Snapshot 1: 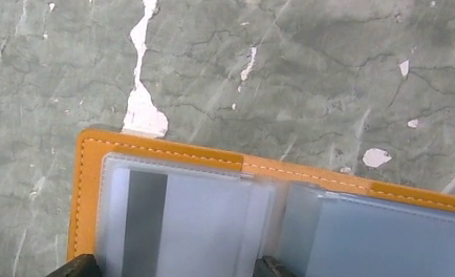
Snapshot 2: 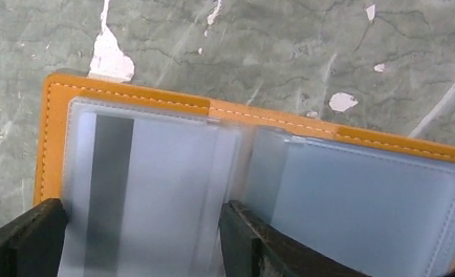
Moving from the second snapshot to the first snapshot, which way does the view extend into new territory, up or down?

up

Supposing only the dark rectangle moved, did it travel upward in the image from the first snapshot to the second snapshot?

yes

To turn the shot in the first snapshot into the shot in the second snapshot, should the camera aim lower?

yes

